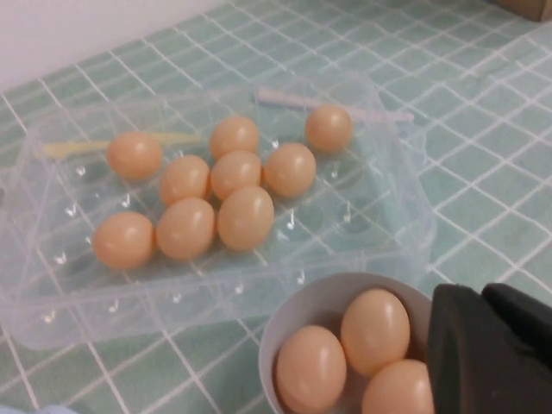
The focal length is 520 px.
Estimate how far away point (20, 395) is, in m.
0.352
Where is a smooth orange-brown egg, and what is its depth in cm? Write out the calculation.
Position in the image: (123, 241)
Edges: (92, 240), (154, 240)
Span in pixels = 154 - 92 = 62 px
Actual span ~ 4.7 cm
Depth = focal length * actual span / span in pixels = 520 * 4.7 / 62 = 39.4 cm
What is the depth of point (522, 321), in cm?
9.6
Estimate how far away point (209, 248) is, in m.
0.436
